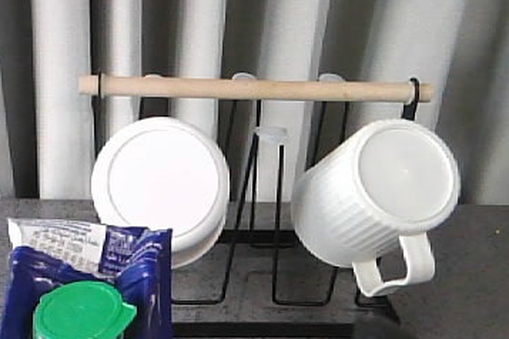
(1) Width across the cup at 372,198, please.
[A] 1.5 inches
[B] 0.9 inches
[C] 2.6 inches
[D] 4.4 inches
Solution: D
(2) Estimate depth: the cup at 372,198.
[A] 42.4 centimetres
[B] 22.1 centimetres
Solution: A
